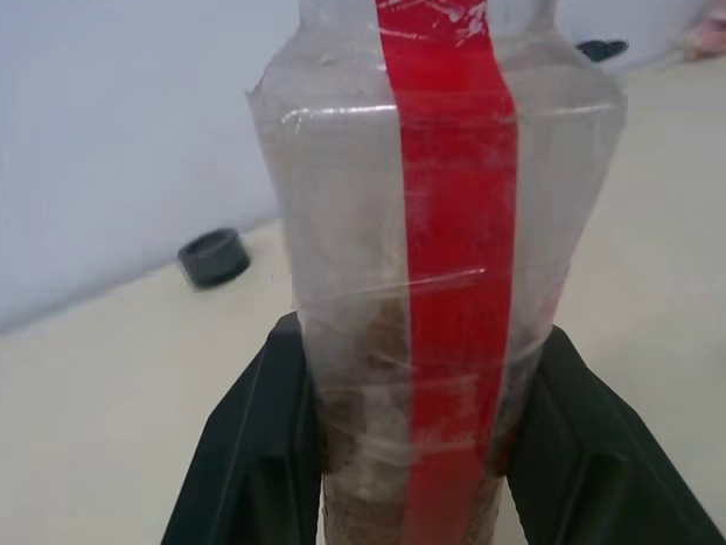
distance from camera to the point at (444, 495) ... 7 cm.
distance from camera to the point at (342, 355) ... 6 cm.
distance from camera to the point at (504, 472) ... 7 cm.
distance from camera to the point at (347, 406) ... 6 cm.
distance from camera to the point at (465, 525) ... 7 cm.
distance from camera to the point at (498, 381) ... 6 cm.
